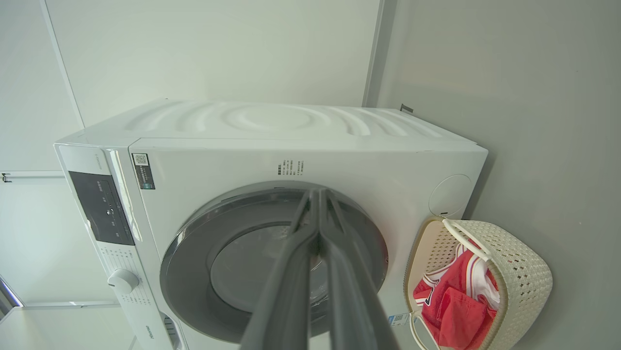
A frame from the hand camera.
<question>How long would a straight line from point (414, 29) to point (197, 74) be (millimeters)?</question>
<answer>815 millimeters</answer>
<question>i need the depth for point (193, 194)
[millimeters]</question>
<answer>439 millimeters</answer>
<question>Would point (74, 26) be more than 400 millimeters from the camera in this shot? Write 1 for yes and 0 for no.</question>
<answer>1</answer>
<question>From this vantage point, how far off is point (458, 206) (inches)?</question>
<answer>19.9 inches</answer>
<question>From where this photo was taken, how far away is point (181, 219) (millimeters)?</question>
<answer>460 millimeters</answer>
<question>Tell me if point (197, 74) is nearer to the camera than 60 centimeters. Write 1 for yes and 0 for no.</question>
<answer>0</answer>
